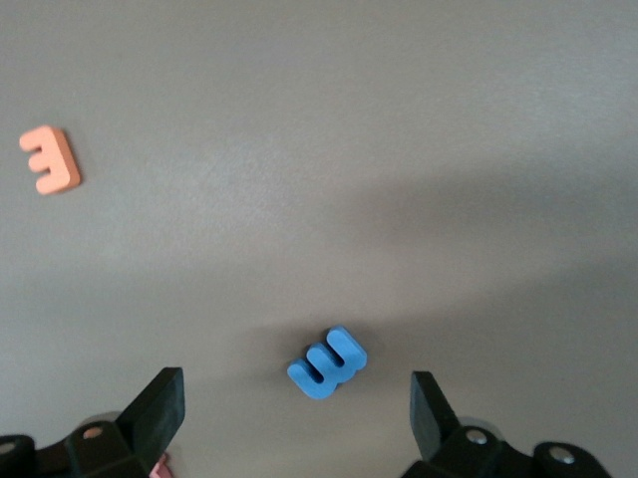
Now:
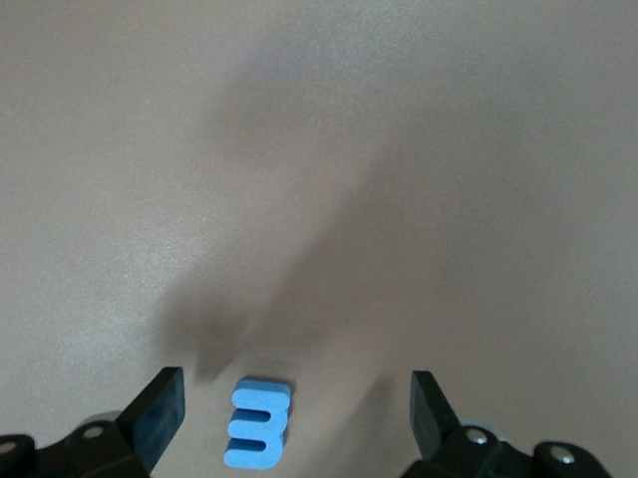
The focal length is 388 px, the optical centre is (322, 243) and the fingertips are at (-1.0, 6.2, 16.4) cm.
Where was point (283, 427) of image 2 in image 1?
[345, 379]
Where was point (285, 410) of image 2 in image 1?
[356, 369]
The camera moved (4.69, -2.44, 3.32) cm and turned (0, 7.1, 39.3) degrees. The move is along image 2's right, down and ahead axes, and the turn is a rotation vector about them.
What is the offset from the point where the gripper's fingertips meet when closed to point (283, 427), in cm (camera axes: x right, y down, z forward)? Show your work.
Match in image 1: (345, 379)
Lens distortion: small
Corrected for the turn = (345, 379) rotated by (0, -7.1, -39.3) degrees = (380, 348)
Parallax in x = 380 - 283 = 97 px
Pixels from centre = 380 - 322 = 58 px
Depth = (focal length × move right - pixels from centre × move ahead) / parallax = (388 × 4.69 - 58 × 3.32) / 97 = (1819.72 - 192.56) / 97 = 1627.16 / 97 = 16.8 cm
Right of the camera = (x - centre x) × depth / focal length = (283 - 322) × 16.8 / 388 = -1.7 cm
Down from the camera = (y - centre y) × depth / focal length = (427 - 243) × 16.8 / 388 = 8.0 cm
Offset = (right, down, depth) - fingertips = (-1.7, 8.0, 16.8) - (-1.0, 6.2, 16.4) = (-0.7, 1.8, 0.4) cm
Would closing now pinch that exact spot? no
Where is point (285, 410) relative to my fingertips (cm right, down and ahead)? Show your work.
Match in image 1: (356, 369)
Lens distortion: small
Corrected for the turn = (356, 369) rotated by (0, -7.1, -39.3) degrees = (382, 333)
Parallax in x = 382 - 285 = 97 px
Pixels from centre = 382 - 322 = 60 px
Depth = (focal length × move right - pixels from centre × move ahead) / parallax = (388 × 4.69 - 60 × 3.32) / 97 = (1819.72 - 199.2) / 97 = 1620.52 / 97 = 16.7 cm
Right of the camera = (x - centre x) × depth / focal length = (285 - 322) × 16.7 / 388 = -1.6 cm
Down from the camera = (y - centre y) × depth / focal length = (410 - 243) × 16.7 / 388 = 7.2 cm
Offset = (right, down, depth) - fingertips = (-1.6, 7.2, 16.7) - (-1.0, 6.2, 16.4) = (-0.6, 1.0, 0.3) cm
Would closing now pinch that exact spot? maybe
